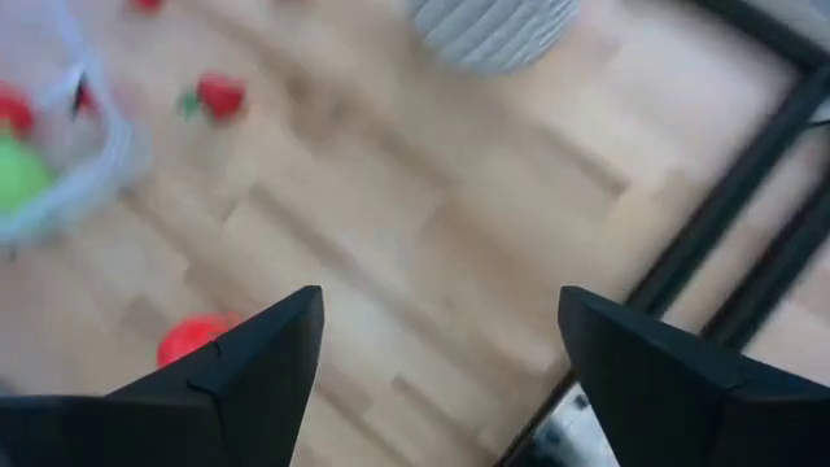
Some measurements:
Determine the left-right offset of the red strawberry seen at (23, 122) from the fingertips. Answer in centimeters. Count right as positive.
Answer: -34.2
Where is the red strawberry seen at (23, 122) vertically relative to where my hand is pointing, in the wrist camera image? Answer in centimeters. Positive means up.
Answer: +1.7
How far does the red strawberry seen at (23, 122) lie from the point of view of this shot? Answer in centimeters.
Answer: 35.7
